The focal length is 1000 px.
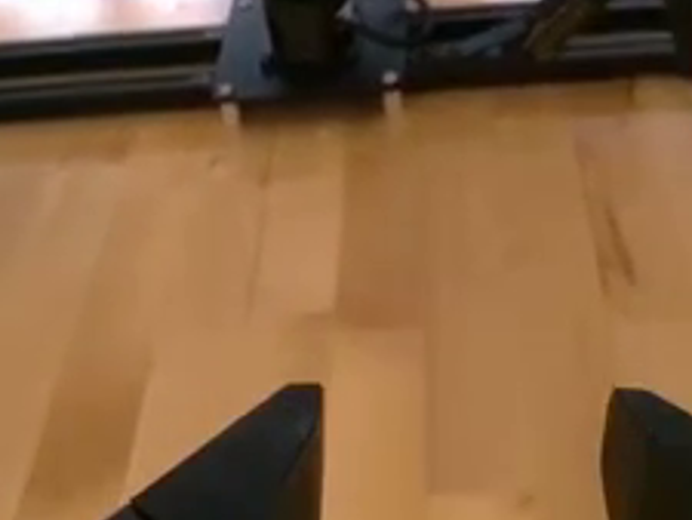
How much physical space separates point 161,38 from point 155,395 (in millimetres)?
320

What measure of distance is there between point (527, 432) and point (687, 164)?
0.216 meters

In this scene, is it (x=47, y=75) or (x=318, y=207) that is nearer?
(x=318, y=207)

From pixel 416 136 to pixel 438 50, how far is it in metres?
0.067

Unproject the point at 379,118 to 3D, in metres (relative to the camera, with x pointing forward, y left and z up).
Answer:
(0.649, -0.023, 0.092)

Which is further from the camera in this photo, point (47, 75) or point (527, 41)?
point (47, 75)

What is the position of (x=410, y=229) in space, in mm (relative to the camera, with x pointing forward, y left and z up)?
(569, -37, 18)

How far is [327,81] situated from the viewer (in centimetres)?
64.8

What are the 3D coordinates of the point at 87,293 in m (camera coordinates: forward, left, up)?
(0.564, 0.144, -0.019)

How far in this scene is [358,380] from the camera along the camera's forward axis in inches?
19.48

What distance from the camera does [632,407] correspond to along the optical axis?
0.315ft

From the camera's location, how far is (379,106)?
66.1 centimetres

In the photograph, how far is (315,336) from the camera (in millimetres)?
519

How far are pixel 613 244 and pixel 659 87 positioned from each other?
0.153 meters

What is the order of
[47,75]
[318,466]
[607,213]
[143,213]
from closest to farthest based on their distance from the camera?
[318,466] → [607,213] → [143,213] → [47,75]

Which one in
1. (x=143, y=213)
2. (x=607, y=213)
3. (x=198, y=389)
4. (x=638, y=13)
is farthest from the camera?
(x=638, y=13)

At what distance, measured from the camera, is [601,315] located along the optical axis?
0.505 m

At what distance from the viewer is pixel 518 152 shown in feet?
1.996

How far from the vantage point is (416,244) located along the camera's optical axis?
56.0 cm

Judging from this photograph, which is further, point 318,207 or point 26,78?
point 26,78

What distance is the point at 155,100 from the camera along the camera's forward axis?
0.685m

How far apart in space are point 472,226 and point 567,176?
7.0cm

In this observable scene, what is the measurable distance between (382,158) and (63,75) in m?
0.255
